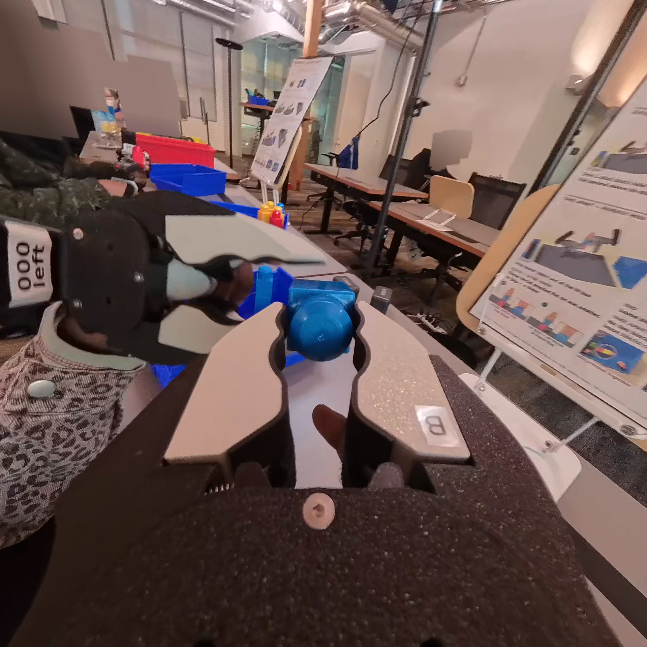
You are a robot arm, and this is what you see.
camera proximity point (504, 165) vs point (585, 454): Point (585, 454)
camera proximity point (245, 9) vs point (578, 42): Point (578, 42)
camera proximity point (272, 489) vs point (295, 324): Point (272, 489)
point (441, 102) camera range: 4.60m
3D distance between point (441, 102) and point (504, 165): 1.67m
